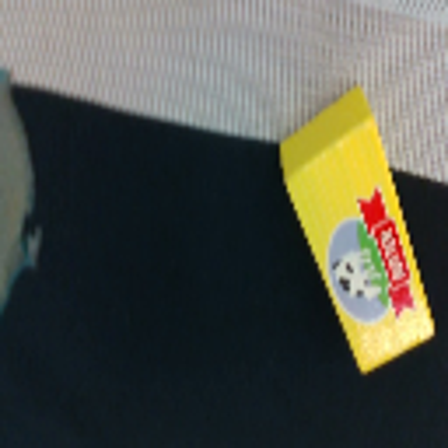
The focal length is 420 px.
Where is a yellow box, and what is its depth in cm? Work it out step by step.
Pixel: (337, 180)
Endpoints: (310, 243), (401, 218)
Size in pixels = √((401 - 310)² + (243 - 218)²) = 94 px
Actual size ≈ 3.4 cm
Distance = focal length · actual size / size in pixels = 420 · 3.4 / 94 = 15.2 cm
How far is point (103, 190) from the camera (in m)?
0.174
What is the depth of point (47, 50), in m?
0.145
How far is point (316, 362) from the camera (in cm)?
21.2
